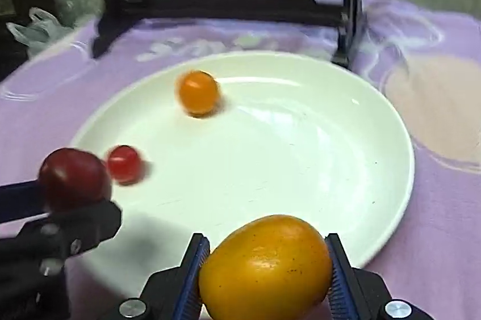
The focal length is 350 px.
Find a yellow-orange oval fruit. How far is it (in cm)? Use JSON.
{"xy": [263, 278], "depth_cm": 9.0}
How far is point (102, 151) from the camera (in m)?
0.270
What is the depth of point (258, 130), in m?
0.290
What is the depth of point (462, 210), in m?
0.216
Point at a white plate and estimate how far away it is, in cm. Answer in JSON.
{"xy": [300, 138], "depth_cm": 27.9}
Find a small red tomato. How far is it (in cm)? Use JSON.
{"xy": [124, 160], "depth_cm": 24.2}
